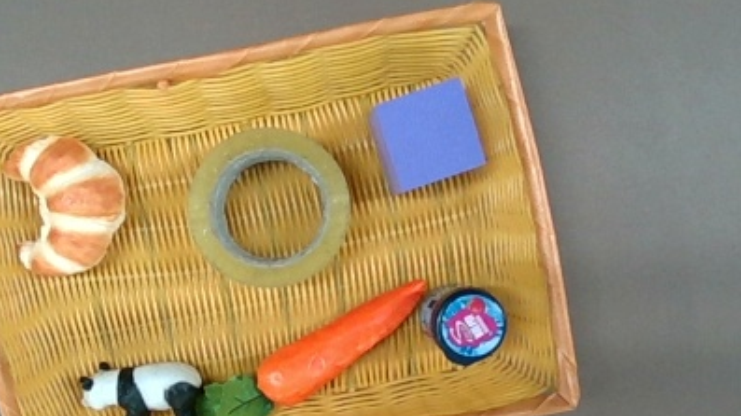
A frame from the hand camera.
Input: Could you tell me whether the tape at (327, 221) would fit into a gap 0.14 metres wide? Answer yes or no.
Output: yes
